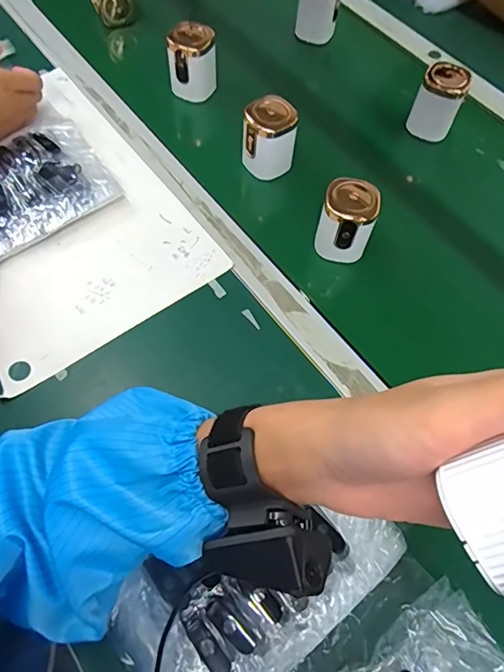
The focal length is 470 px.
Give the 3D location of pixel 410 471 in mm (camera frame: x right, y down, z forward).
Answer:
(62, 53, 186)

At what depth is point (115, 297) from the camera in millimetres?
490

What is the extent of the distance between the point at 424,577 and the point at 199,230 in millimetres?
397

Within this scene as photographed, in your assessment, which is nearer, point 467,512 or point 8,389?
point 467,512

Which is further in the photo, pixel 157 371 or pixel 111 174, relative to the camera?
pixel 111 174

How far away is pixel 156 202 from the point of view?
21.47 inches

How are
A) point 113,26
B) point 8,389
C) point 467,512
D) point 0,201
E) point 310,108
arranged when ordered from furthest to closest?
point 310,108 > point 113,26 > point 0,201 > point 8,389 > point 467,512

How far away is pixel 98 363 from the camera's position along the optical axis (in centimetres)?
45.7

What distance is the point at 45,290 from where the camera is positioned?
1.616 ft

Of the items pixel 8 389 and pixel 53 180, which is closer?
pixel 8 389

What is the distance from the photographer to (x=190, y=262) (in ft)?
1.682

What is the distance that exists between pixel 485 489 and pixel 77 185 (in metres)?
0.492

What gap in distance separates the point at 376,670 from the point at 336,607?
55 mm

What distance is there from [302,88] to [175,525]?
2.401 ft

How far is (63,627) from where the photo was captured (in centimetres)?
30.3

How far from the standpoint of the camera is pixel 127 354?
46.4cm

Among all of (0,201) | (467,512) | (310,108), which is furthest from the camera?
(310,108)

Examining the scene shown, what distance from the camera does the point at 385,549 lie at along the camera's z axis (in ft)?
1.226

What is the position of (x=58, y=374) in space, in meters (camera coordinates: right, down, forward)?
(-0.183, 0.036, 0.448)

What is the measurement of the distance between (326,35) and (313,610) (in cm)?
74.6

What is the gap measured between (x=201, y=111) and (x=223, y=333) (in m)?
0.360

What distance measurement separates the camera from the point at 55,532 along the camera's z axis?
259 millimetres

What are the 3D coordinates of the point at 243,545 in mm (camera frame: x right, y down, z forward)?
(-4, 108, 244)
